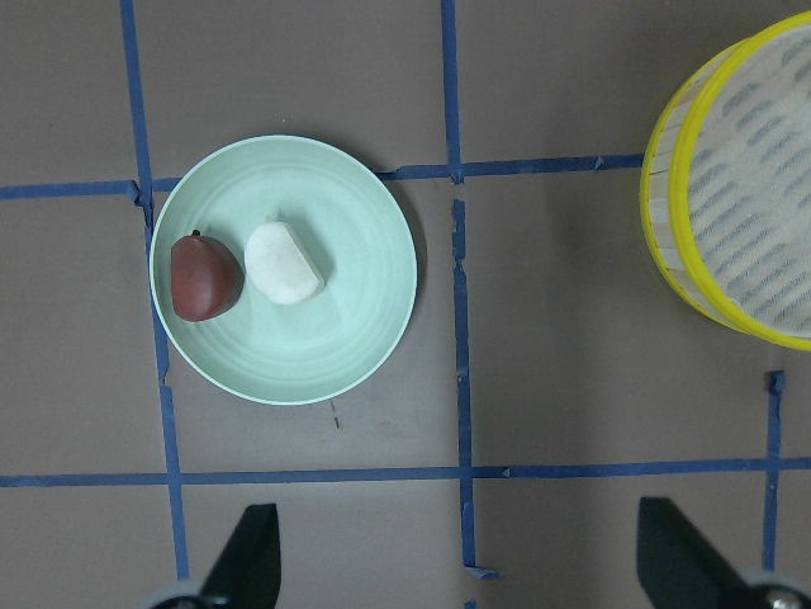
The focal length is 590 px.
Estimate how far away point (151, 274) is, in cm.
43.8
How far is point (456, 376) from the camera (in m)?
0.467
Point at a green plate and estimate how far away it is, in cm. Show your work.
Position in the image: (271, 354)
Endpoints: (187, 174), (378, 365)
Size in pixels = √((378 − 187)² + (365 − 174)²) = 270 px
Actual size ≈ 19.9 cm
Depth = focal length × actual size / size in pixels = 590 × 19.9 / 270 = 43.5 cm
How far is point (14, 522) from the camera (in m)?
0.501
